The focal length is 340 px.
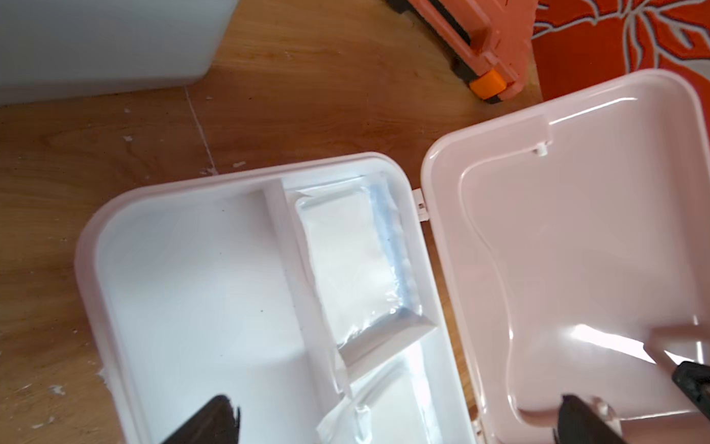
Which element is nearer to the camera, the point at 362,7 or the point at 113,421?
the point at 113,421

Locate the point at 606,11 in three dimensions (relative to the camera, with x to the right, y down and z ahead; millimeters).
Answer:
(422, -331, 522)

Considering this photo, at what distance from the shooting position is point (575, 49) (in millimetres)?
571

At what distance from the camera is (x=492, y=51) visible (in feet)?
1.31

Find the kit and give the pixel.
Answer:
[200, 292]

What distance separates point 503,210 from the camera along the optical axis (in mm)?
232

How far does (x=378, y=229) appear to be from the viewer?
220 millimetres

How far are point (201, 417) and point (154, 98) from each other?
24.3 cm

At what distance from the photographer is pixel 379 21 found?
1.264 feet

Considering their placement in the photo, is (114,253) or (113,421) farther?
(113,421)

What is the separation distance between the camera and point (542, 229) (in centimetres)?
22.6

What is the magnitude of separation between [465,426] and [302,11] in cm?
35.7

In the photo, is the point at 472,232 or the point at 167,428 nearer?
the point at 167,428

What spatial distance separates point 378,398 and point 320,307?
63 millimetres

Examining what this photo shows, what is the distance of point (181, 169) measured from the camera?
27.0 cm

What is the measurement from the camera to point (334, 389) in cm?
18.0

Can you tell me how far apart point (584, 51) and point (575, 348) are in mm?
552

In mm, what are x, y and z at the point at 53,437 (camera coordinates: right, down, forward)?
(-169, 115, 221)
